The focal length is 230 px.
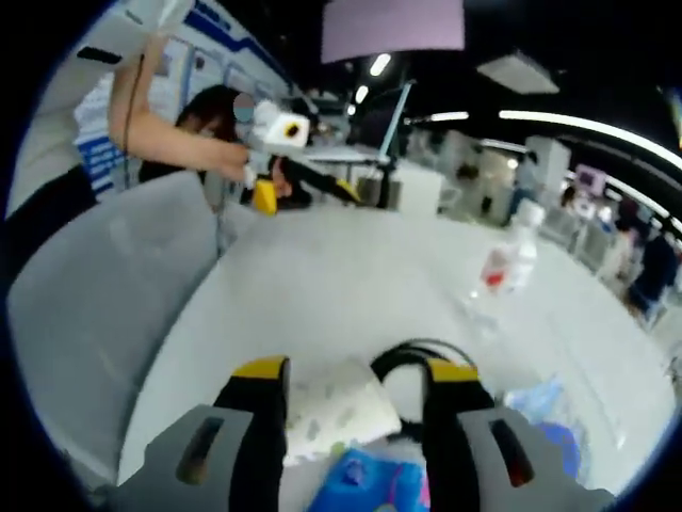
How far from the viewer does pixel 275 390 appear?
0.076 metres

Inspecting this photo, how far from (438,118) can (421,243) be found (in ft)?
17.588

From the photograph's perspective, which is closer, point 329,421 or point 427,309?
point 329,421

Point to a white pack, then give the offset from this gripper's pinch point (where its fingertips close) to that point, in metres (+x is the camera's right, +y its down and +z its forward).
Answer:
[339, 410], offset (-0.018, 0.029, -0.020)

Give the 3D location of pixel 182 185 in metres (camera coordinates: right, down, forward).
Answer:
(-0.270, -0.120, 0.274)

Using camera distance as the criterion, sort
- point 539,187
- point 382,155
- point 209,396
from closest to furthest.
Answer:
point 209,396
point 382,155
point 539,187

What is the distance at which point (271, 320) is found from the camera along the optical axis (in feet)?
0.801

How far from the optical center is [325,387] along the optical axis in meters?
0.119

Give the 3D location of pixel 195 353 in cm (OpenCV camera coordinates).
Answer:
(-16.4, 9.8, 18.2)

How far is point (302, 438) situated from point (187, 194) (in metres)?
0.366

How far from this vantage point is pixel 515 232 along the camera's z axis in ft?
0.698

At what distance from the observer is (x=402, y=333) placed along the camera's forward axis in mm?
253

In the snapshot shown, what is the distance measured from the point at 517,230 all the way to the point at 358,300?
0.721ft

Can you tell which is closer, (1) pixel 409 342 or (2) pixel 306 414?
(2) pixel 306 414

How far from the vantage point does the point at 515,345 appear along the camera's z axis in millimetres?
238

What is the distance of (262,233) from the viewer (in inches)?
17.13

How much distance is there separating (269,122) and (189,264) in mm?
238

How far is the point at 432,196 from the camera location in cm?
199.6
